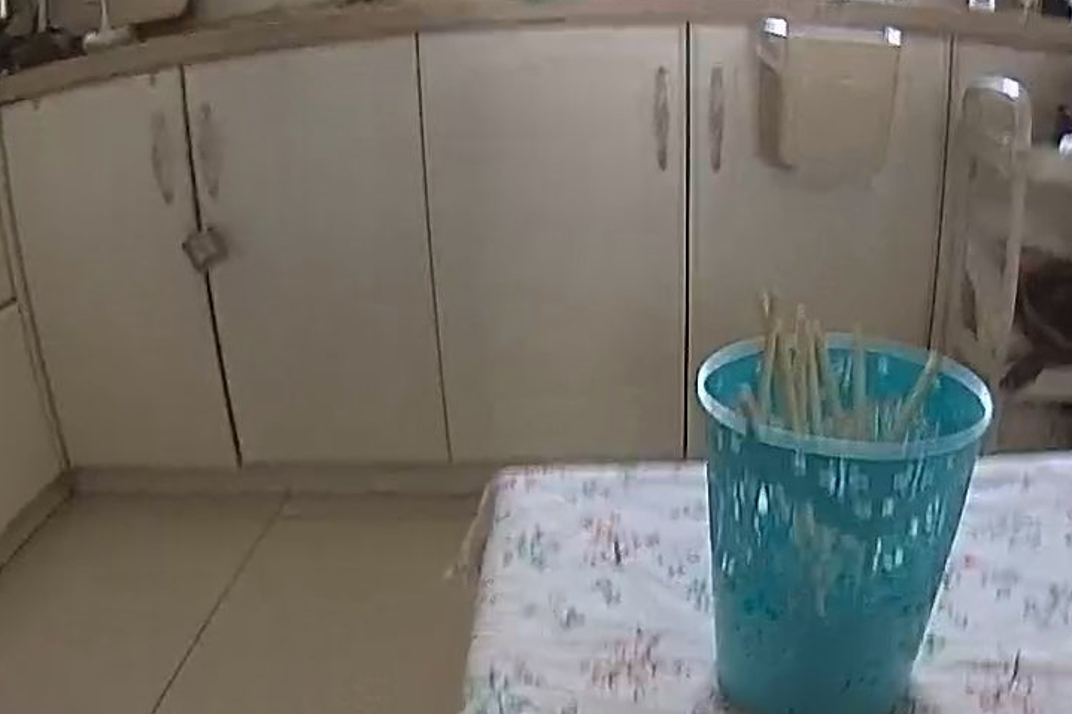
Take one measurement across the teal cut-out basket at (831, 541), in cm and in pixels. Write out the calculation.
Real size ≈ 10.7 cm
Edges: (710, 529), (949, 553)
Size in pixels = sqrt((949 - 710)^2 + (553 - 529)^2) = 240 px
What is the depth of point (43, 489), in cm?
139.1
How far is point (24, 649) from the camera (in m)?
1.114
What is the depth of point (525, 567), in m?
0.553
